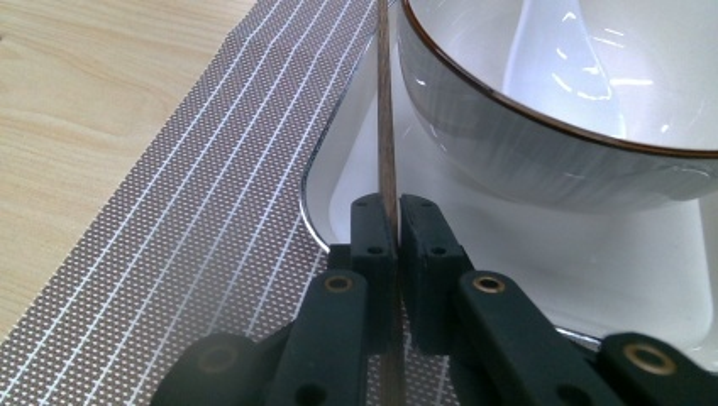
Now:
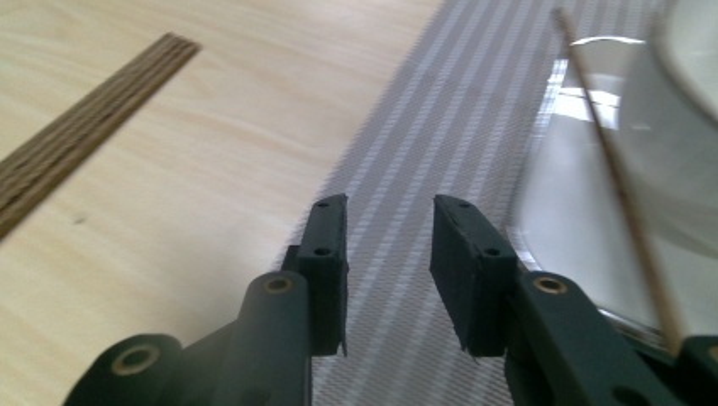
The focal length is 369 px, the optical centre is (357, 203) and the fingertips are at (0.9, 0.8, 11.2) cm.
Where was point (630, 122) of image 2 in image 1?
[412, 78]
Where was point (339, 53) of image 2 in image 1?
[161, 30]
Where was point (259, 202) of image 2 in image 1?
[48, 202]
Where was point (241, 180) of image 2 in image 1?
[30, 180]
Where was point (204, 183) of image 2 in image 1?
out of view
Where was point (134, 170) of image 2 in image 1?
out of view
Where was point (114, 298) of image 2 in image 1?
out of view
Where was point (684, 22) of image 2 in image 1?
out of view
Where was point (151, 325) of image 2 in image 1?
out of view
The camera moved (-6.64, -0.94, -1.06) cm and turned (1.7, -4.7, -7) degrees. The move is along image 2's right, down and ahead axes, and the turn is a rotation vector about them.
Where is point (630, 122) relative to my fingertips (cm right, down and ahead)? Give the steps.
Match in image 1: (412, 78)
Lens distortion: small
With the camera's turn undone = (412, 78) rotated by (-1.7, 4.7, 7) degrees = (457, 98)
Parallax in x = 457 - 630 = -173 px
Pixels from centre = 457 - 357 = 100 px
Depth = (focal length × move right - pixels from centre × move ahead) / parallax = (369 × (-6.64) - 100 × (-1.06)) / (-173) = (-2450.16 - (-106)) / (-173) = -2344.16 / (-173) = 13.6 cm
Right of the camera = (x - centre x) × depth / focal length = (630 - 357) × 13.6 / 369 = 10.1 cm
Down from the camera = (y - centre y) × depth / focal length = (122 - 203) × 13.6 / 369 = -3.0 cm
Offset = (right, down, depth) - fingertips = (10.1, -3.0, 13.6) - (0.9, 0.8, 11.2) = (9.2, -3.8, 2.4) cm
Is that point where the fingertips would close? no
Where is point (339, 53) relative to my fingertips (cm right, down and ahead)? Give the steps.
Match in image 1: (161, 30)
Lens distortion: small
With the camera's turn undone = (161, 30) rotated by (-1.7, 4.7, 7) degrees = (221, 30)
Parallax in x = 221 - 339 = -118 px
Pixels from centre = 221 - 357 = -136 px
Depth = (focal length × move right - pixels from centre × move ahead) / parallax = (369 × (-6.64) - (-136) × (-1.06)) / (-118) = (-2450.16 - 144.16) / (-118) = -2594.32 / (-118) = 22.0 cm
Right of the camera = (x - centre x) × depth / focal length = (339 - 357) × 22.0 / 369 = -1.1 cm
Down from the camera = (y - centre y) × depth / focal length = (53 - 203) × 22.0 / 369 = -8.9 cm
Offset = (right, down, depth) - fingertips = (-1.1, -8.9, 22.0) - (0.9, 0.8, 11.2) = (-2.0, -9.7, 10.8) cm
Is that point where the fingertips would close? no
